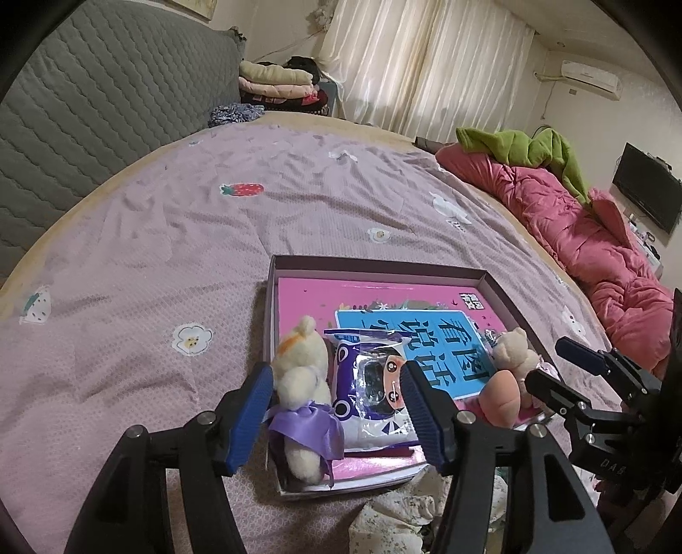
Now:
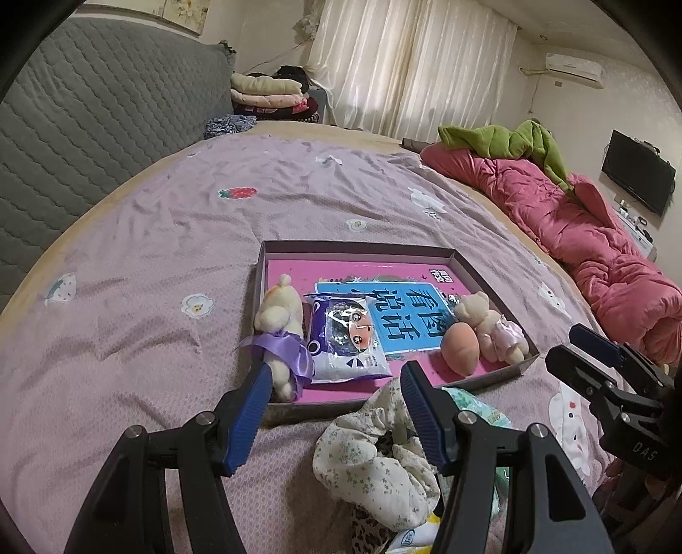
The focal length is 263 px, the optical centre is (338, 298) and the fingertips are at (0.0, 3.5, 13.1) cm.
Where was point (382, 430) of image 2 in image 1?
[429, 520]
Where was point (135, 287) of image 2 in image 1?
[118, 309]
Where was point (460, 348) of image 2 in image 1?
[503, 403]
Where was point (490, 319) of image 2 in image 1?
[529, 361]
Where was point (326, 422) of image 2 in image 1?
[358, 499]
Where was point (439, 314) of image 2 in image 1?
[473, 351]
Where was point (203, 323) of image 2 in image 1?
[200, 363]
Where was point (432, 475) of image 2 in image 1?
out of view
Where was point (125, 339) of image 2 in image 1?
[107, 379]
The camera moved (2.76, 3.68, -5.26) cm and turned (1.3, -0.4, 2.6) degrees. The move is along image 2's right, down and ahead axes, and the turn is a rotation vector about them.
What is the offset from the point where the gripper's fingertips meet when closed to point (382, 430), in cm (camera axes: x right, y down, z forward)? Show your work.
Match in image 1: (429, 520)
Lens distortion: too large to triangulate
Depth ≈ 14.8 cm
Right of the camera ≈ 2.8 cm
Down from the camera ≈ 8.3 cm
From the fingertips = (right, down, depth) - fingertips = (2.8, 8.3, 14.8) - (0.0, 3.5, 13.1) = (2.8, 4.8, 1.7) cm
Between the fingers? no
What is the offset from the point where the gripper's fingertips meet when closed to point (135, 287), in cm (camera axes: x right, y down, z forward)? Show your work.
Match in image 1: (118, 309)
Lens distortion: too large to triangulate
Depth ≈ 23.7 cm
Right of the camera ≈ -23.5 cm
Down from the camera ≈ -1.2 cm
From the fingertips = (right, down, depth) - fingertips = (-23.5, -1.2, 23.7) - (0.0, 3.5, 13.1) = (-23.5, -4.7, 10.6) cm
Between the fingers? no
